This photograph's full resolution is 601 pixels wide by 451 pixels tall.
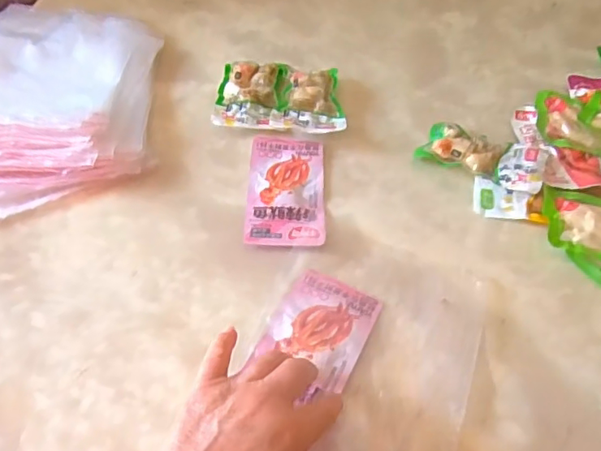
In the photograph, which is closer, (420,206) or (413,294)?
(413,294)

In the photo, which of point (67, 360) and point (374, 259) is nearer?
point (67, 360)

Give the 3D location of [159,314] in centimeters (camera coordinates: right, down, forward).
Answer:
(-11.4, 7.2, 43.7)

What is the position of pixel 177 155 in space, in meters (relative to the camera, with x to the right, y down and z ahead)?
(-0.125, -0.072, 0.549)

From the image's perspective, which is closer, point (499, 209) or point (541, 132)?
point (499, 209)

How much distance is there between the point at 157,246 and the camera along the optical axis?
1.568 feet

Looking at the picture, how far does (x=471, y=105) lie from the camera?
0.634 m

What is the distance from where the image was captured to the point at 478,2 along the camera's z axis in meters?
0.794

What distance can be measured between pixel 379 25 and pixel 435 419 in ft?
1.771

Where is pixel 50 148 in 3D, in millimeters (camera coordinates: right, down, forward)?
(-230, -71, 497)

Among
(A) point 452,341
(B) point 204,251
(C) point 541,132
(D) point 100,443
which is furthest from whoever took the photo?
(C) point 541,132

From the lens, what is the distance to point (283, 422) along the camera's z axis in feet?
1.007

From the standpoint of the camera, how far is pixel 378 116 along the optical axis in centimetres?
60.7

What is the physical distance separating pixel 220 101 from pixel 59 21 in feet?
0.787

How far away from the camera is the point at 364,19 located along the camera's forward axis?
29.30 inches

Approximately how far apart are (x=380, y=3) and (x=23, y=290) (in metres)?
0.605

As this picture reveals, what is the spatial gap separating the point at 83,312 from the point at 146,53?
34.3 cm

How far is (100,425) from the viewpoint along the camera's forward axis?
37.7cm

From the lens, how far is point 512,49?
0.719 meters

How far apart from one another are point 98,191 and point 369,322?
0.280 m

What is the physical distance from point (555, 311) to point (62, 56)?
575 millimetres

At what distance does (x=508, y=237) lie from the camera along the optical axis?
1.663 ft

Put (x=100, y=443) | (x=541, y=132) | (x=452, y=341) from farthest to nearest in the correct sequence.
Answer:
1. (x=541, y=132)
2. (x=452, y=341)
3. (x=100, y=443)
